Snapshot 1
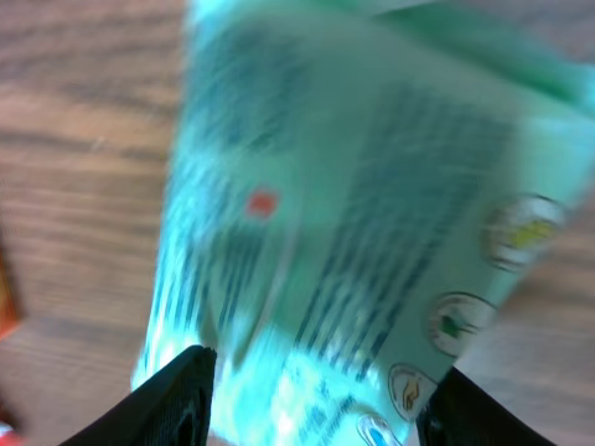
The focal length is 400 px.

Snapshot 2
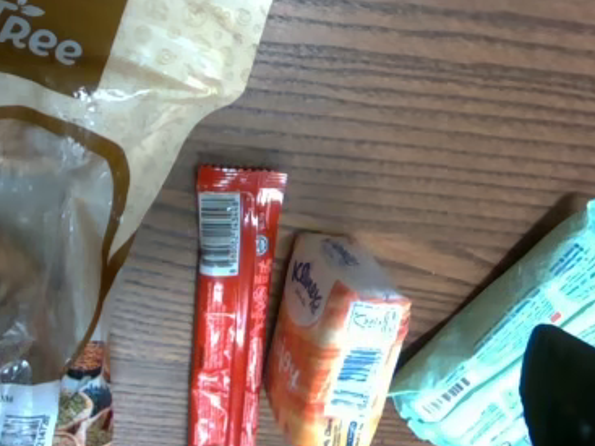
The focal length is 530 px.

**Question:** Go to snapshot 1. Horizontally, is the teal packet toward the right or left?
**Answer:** right

